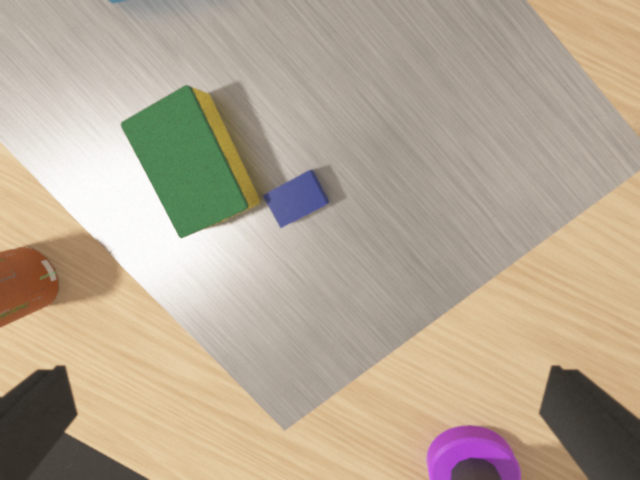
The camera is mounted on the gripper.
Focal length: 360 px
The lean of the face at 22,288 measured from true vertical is 0 degrees.
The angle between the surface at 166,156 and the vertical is 90 degrees.
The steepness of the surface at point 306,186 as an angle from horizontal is 0 degrees.
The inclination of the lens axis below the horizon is 75 degrees.
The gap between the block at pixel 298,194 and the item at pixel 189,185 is 1.0 centimetres.
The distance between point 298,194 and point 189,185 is 9.7 centimetres.
